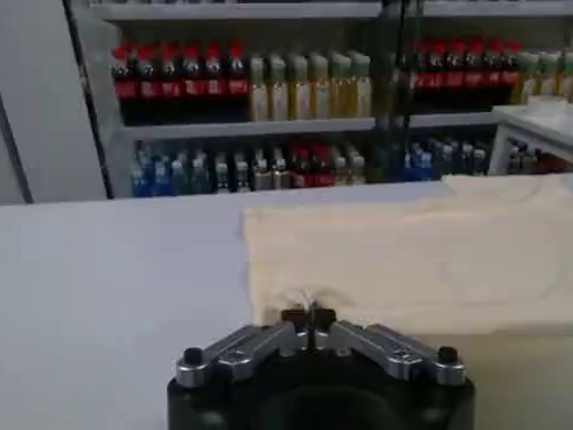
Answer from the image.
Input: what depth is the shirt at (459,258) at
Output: 0.4 m
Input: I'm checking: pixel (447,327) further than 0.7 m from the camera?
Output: No
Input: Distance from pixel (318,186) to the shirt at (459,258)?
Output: 1.0 m
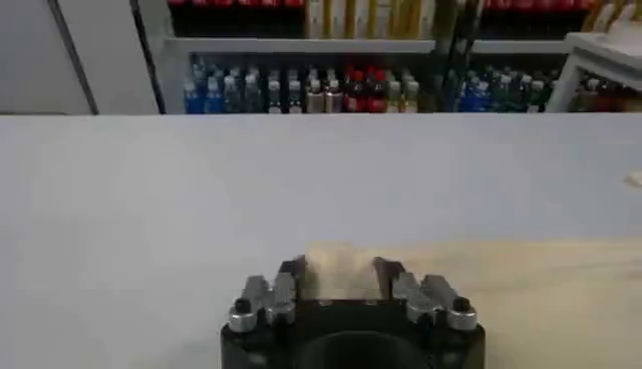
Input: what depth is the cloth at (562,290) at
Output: 0.2 m
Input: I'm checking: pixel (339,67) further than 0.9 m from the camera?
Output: Yes
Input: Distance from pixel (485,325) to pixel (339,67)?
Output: 1.2 m
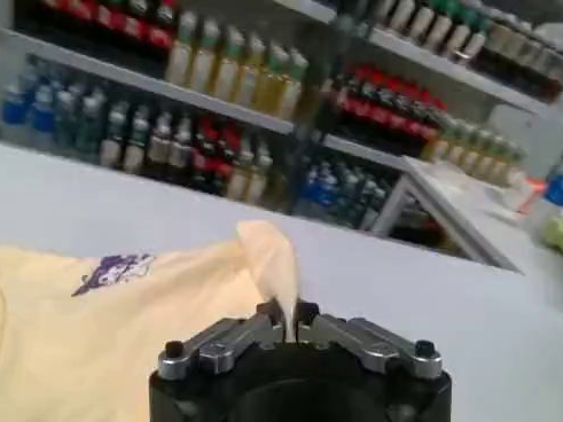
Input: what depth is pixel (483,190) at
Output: 1.2 m
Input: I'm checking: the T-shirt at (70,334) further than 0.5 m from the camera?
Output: No
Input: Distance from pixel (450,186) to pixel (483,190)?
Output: 0.2 m
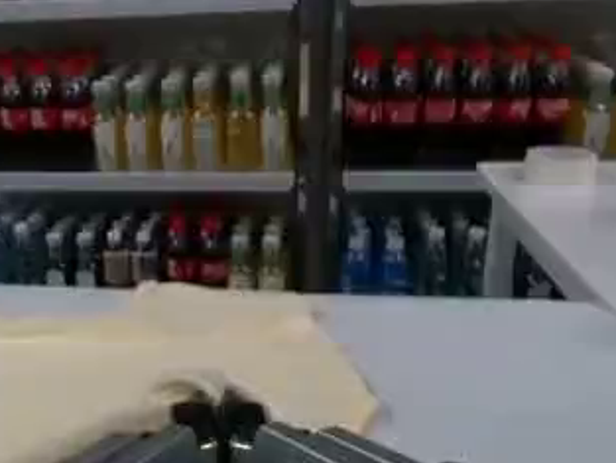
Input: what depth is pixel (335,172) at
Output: 1.3 m
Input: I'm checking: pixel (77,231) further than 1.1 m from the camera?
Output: Yes
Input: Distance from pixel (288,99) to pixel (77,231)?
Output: 0.6 m
